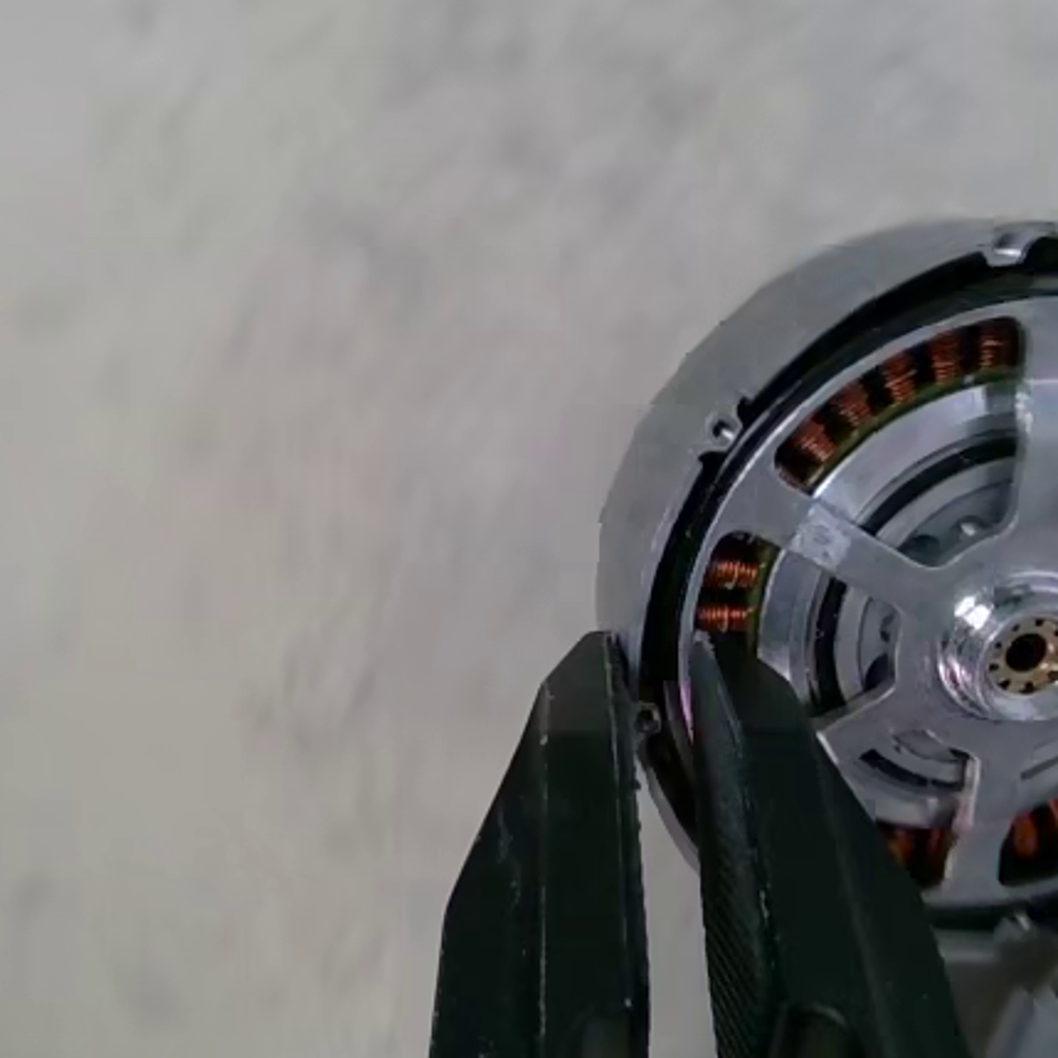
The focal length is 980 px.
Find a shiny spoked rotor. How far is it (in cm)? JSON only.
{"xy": [1022, 516], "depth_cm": 9.6}
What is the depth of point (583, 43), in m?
0.198
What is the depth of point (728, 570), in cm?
10.0
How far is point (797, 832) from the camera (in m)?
0.071
